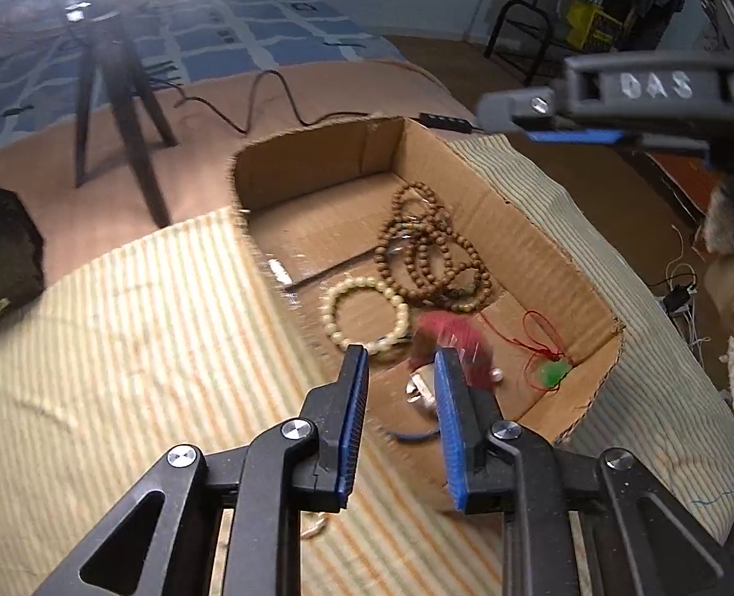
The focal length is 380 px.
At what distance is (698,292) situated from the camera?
0.868 metres

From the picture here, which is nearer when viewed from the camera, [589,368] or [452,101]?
[589,368]

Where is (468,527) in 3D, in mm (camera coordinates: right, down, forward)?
(56, 139, 189)

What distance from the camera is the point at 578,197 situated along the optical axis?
39.72 inches

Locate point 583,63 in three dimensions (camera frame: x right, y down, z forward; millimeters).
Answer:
(60, -64, 77)

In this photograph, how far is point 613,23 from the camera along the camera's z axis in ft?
4.385

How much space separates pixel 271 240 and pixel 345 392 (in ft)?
0.655

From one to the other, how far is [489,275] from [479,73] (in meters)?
1.571

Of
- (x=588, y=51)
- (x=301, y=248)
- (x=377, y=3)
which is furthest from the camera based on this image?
(x=588, y=51)

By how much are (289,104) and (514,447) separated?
0.436 meters

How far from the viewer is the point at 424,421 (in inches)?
8.53

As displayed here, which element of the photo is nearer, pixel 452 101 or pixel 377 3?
pixel 452 101

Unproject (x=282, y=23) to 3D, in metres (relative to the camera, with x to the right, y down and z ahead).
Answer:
(-0.190, -0.560, 0.616)

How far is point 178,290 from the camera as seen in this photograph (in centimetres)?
24.0

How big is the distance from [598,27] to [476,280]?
6.950 feet

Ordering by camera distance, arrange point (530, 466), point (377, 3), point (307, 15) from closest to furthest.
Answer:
point (530, 466), point (307, 15), point (377, 3)

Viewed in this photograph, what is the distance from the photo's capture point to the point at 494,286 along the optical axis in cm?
28.7

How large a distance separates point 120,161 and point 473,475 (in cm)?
40.0

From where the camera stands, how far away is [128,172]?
29.9 centimetres

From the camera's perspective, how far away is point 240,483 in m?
0.064

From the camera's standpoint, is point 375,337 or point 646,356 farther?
point 646,356

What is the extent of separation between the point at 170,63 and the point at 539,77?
179.7cm

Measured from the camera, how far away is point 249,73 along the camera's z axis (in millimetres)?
441
